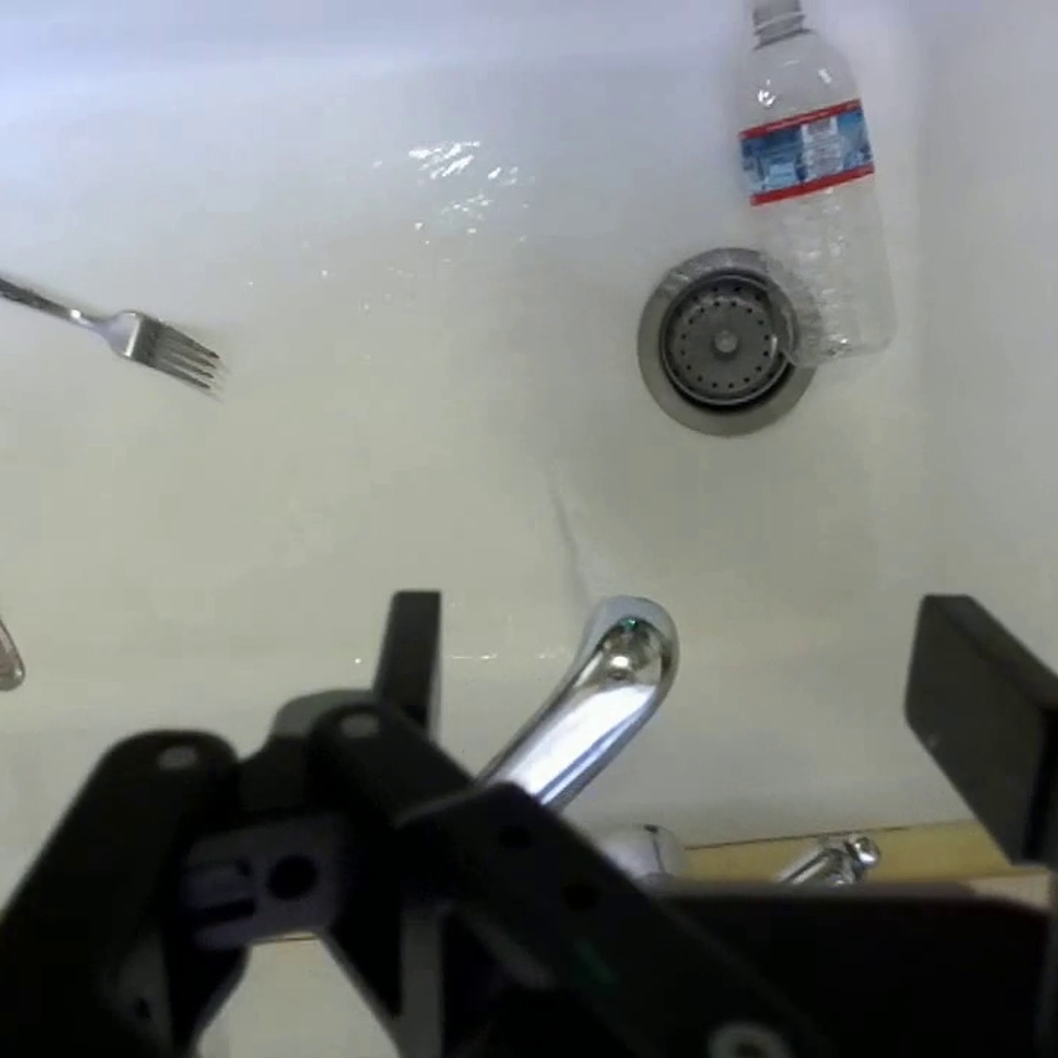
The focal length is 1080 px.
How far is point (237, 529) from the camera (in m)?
0.670
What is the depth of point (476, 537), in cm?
67.7
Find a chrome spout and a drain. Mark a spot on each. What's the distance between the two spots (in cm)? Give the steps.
Chrome spout: at (604, 700), depth ~ 31.0 cm
Drain: at (722, 328), depth ~ 65.2 cm
Difference in the image plane ~ 20.6 cm
Depth difference = 65.2 - 31.0 = 34.2 cm
Distance = sqrt(difference in the image plane**2 + depth difference**2) = sqrt(20.6**2 + 34.2**2) = 39.9 cm
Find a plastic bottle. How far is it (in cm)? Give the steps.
Position in the image: (807, 156)
Edges: (750, 190), (873, 166)
Size in the image = sqrt((873 - 750)**2 + (190 - 166)**2) = 125 px
True size ~ 6.5 cm
Distance = focal length * true size / size in the image = 1080 * 6.5 / 125 = 56.2 cm
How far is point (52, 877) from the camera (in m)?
0.094
